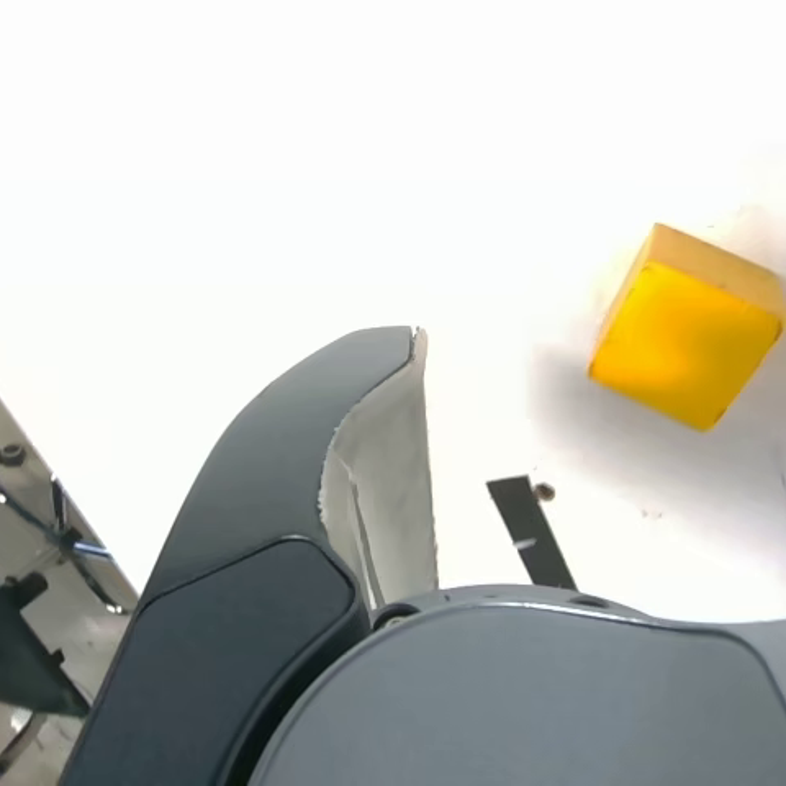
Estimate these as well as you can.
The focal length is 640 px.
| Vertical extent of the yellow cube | 4.0 cm |
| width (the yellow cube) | 4.2 cm |
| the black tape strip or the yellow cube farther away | the black tape strip |
